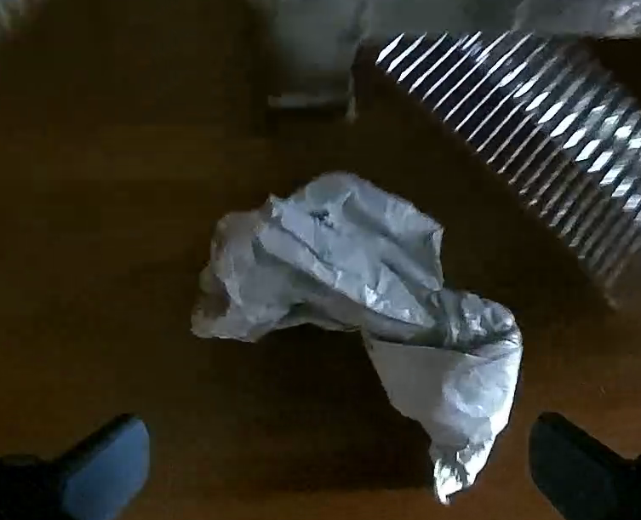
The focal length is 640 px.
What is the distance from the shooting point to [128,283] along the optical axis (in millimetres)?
260

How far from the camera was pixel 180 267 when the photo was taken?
0.260 metres

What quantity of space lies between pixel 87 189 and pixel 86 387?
0.085m

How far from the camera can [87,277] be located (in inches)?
10.23

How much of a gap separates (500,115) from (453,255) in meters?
0.064

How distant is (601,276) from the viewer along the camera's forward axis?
25.9 centimetres

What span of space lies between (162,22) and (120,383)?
157mm

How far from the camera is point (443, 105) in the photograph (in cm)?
26.0

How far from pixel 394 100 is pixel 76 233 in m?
0.146

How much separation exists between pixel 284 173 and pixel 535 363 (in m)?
0.133

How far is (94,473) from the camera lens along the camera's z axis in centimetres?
10.2

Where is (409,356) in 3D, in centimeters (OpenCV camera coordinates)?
(3.1, 3.3, 21.9)

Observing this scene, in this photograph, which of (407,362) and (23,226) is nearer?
(407,362)

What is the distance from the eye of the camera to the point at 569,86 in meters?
0.254

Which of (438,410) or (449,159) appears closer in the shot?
(438,410)

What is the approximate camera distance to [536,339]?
0.848 ft

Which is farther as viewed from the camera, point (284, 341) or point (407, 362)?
point (284, 341)

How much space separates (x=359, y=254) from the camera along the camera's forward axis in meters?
0.210

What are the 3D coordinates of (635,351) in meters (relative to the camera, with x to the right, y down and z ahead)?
(0.140, 0.040, 0.258)

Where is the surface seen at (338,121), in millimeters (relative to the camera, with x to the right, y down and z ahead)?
(7, -57, 261)

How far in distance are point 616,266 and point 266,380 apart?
0.522ft
